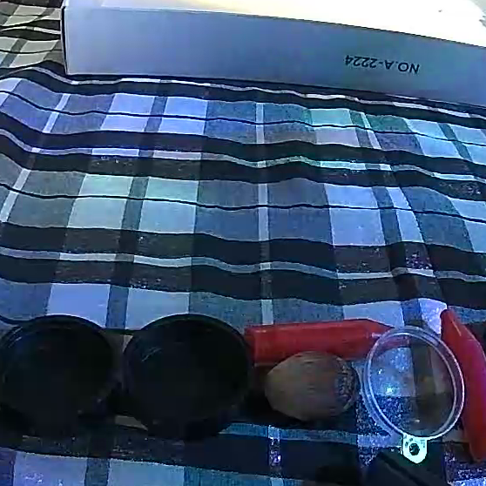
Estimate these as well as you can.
Input: Tell me if the dark puck seen at (x=188, y=366) is wider than 2.1 inches.
Output: No.
Input: For this image, determine the depth of the dark puck seen at (x=188, y=366). Use inches. Digits only.
Output: 6.6
Input: In terms of depth, which comes first from the camera: the white box seen at (x=459, y=4) or the plaid cloth seen at (x=19, y=189)?
Output: plaid cloth
Input: how far is the dark puck seen at (x=188, y=366) from the white box seen at (x=459, y=4) in real life
Use inches. Digits only.
Output: 15.7
